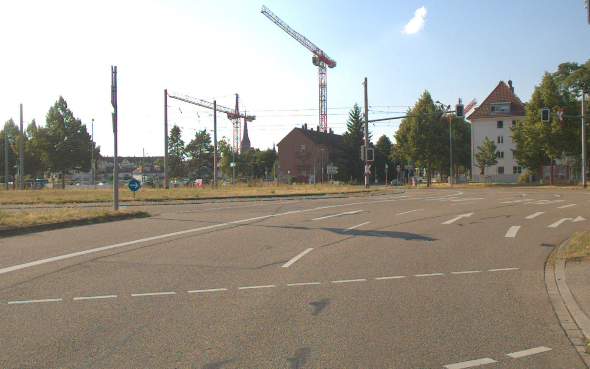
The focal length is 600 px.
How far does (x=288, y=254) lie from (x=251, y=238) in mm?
3021

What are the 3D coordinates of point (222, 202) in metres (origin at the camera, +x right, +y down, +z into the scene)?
(-3.62, 0.87, 30.00)

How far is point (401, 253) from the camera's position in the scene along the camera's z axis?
38.1 feet

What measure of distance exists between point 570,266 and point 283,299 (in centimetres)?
531

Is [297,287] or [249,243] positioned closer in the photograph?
[297,287]

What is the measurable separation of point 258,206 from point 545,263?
17.7 metres

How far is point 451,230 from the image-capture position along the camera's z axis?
53.0 feet

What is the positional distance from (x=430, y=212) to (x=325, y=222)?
5.38 m

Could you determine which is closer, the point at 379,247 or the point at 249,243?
the point at 379,247

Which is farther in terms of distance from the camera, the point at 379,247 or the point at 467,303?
the point at 379,247

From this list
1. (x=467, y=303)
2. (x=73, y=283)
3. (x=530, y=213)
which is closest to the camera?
(x=467, y=303)

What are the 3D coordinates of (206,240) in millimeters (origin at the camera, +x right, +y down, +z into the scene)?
(-2089, 1260, 14288)

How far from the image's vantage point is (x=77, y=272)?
949 centimetres

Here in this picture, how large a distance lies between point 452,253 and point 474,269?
66.0 inches

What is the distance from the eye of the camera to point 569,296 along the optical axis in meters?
7.56

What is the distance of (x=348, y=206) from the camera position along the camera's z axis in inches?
1057

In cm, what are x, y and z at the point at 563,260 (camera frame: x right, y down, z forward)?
(469, 126, 1037)

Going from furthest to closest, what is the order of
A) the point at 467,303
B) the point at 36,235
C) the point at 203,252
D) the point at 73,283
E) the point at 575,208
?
the point at 575,208 > the point at 36,235 > the point at 203,252 > the point at 73,283 > the point at 467,303

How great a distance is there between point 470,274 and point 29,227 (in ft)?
38.7

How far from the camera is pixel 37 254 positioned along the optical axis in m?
11.7

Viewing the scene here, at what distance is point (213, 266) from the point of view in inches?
399

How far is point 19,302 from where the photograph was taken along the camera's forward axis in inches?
291

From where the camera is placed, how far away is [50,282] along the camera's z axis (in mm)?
8664
